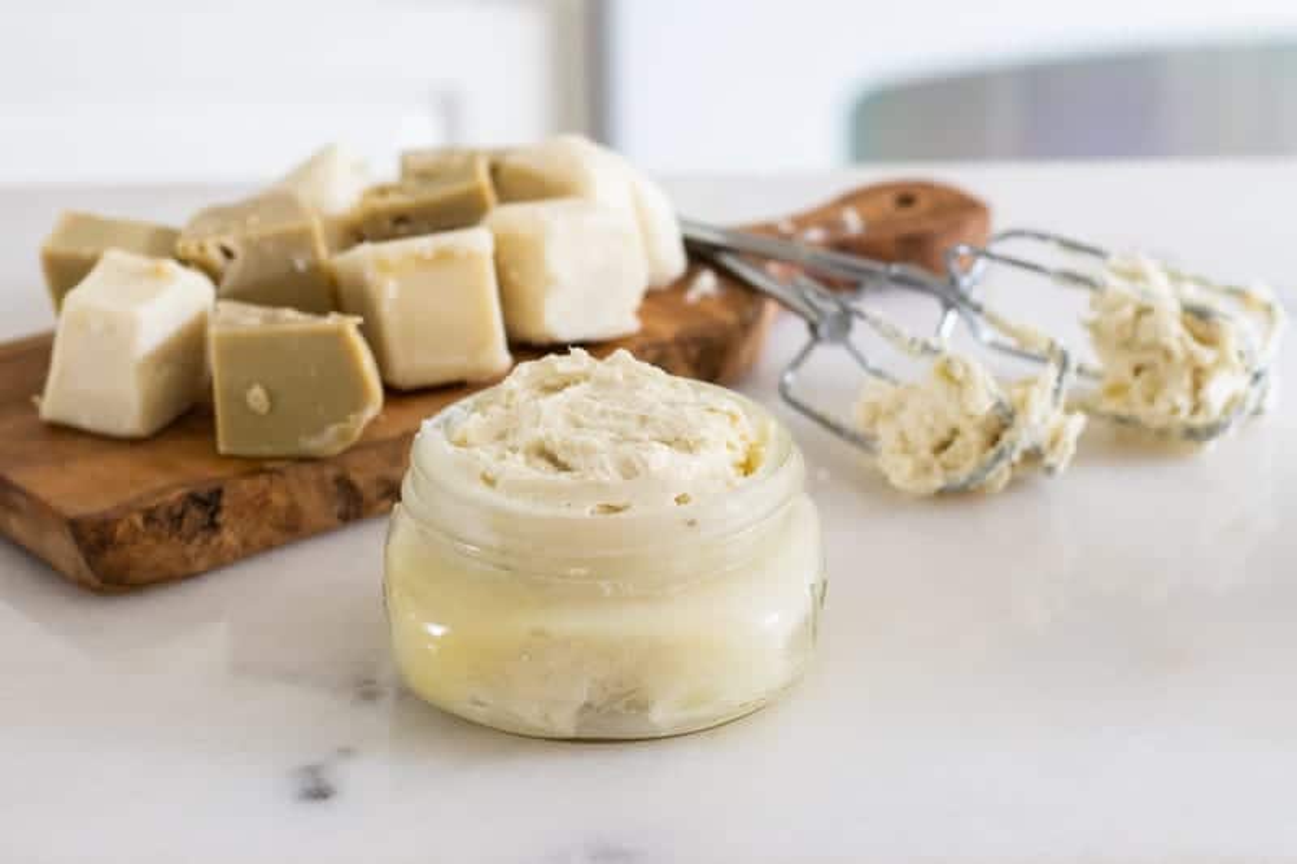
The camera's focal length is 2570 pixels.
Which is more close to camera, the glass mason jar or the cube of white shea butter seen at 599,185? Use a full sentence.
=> Between the glass mason jar and the cube of white shea butter seen at 599,185, the one closer to the camera is the glass mason jar.
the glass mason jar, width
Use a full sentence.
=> The true width of the glass mason jar is 0.077 metres.
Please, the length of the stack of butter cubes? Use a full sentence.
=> Along its longest axis, the stack of butter cubes measures 0.142 metres.
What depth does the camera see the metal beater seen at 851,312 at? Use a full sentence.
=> In camera coordinates, the metal beater seen at 851,312 has a depth of 0.587 metres.
